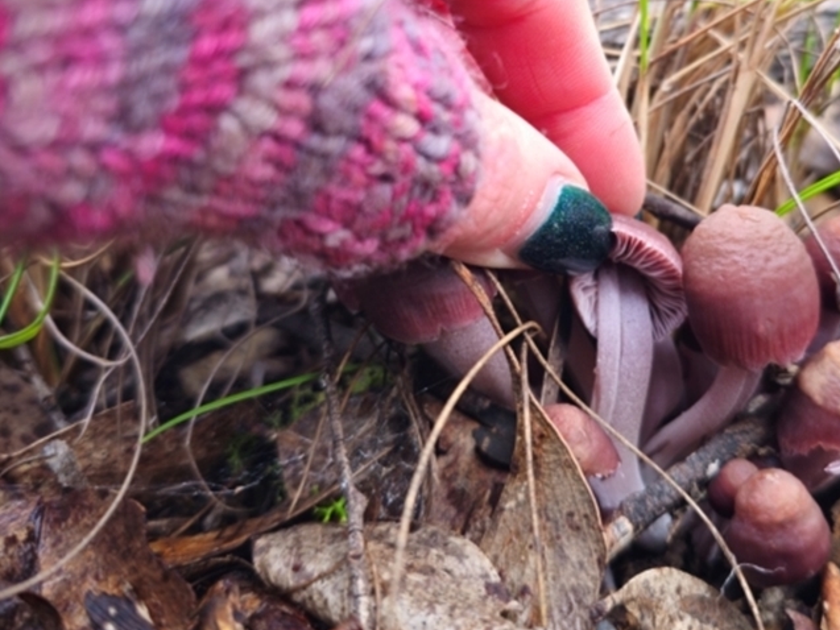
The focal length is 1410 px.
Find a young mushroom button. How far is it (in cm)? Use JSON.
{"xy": [741, 314], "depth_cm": 18.5}
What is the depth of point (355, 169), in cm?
15.6
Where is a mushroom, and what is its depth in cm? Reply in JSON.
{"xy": [627, 338], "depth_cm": 20.1}
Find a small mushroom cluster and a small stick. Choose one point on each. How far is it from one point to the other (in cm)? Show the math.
Small mushroom cluster: pixel (756, 335), depth ≈ 18.6 cm
Small stick: pixel (686, 480), depth ≈ 20.1 cm
Difference across the image ≈ 2.3 cm
Depth difference = 20.1 - 18.6 = 1.5 cm
Total distance = √(difference across the image² + depth difference²) = √(2.3² + 1.5²) = 2.7 cm
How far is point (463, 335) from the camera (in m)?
0.198
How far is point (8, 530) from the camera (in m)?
0.177
